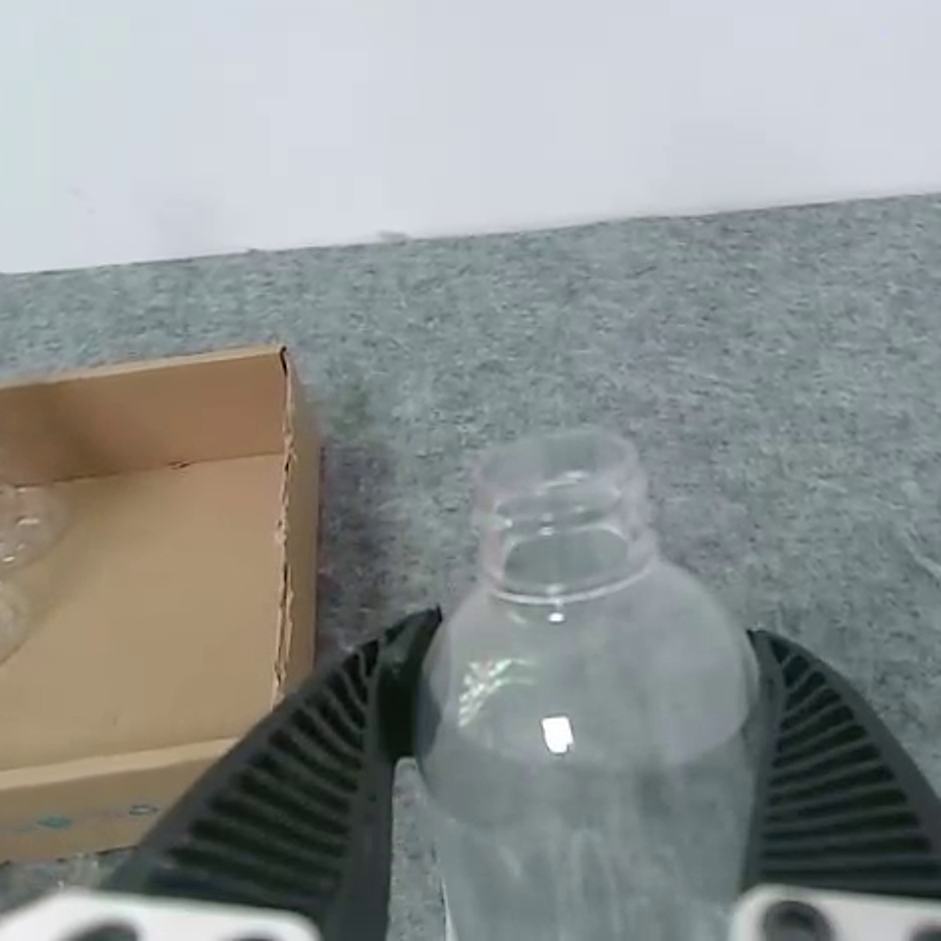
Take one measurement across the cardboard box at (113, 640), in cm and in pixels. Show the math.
Real size: about 16.3 cm
Endpoints: (113, 369), (113, 846)
Size in the image = 846 - 369 = 477 px
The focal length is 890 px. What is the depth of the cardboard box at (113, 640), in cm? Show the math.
Distance = focal length * real size / size in the image = 890 * 16.3 / 477 = 30.4 cm
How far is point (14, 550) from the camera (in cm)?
33.8
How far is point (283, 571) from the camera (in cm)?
27.4
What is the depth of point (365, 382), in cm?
39.6
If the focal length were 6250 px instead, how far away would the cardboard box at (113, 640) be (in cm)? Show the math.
Distance = focal length * real size / size in the image = 6250 * 16.3 / 477 = 213.6 cm
